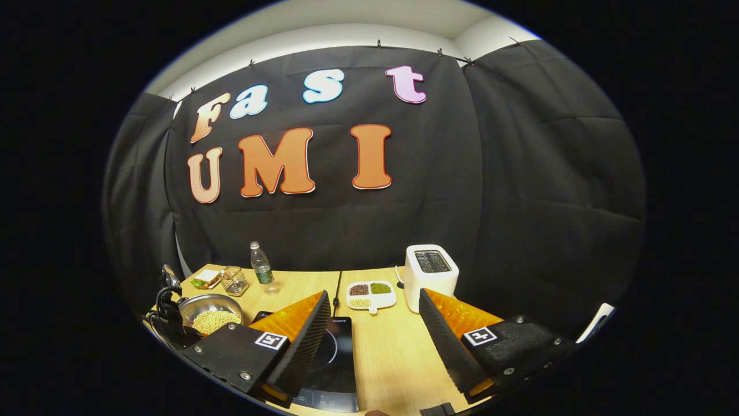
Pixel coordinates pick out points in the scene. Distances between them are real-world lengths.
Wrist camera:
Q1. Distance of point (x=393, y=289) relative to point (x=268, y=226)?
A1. 58.0 cm

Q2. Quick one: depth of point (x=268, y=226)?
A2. 71.2 cm

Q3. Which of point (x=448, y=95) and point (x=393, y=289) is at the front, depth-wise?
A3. point (x=393, y=289)

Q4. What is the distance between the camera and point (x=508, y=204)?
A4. 65.5 cm

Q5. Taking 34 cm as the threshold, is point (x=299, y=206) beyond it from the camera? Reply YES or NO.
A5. YES

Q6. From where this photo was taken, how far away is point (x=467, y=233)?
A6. 81.3 cm

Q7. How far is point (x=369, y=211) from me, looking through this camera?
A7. 74.6 cm

